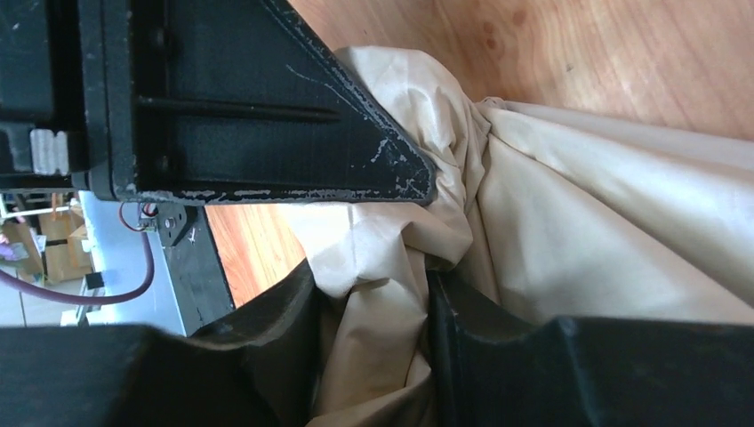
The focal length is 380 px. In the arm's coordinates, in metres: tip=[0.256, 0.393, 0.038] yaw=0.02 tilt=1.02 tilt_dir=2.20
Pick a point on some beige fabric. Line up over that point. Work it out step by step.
Beige fabric: at (588, 218)
Spot straight below the gripper: (400, 247)
Gap right in the image ≈ 0.077 m
Gap up in the image ≈ 0.020 m
Image right, in the arm's axes = (cos(yaw), sin(yaw)) = (cos(0.02), sin(0.02)) = (1.000, 0.020)
Image up, in the arm's axes = (-sin(yaw), cos(yaw)) = (-0.020, 1.000)
Move = gap right * image right + gap up * image up = 0.077 * (1.000, 0.020) + 0.020 * (-0.020, 1.000) = (0.077, 0.022) m
New position = tip + move = (0.256, 0.393) + (0.077, 0.022) = (0.333, 0.415) m
Distance to move = sqrt(0.077^2 + 0.022^2) = 0.080 m
Lined up before the move (within 0.02 m)? 0.080 >= 0.02, so no
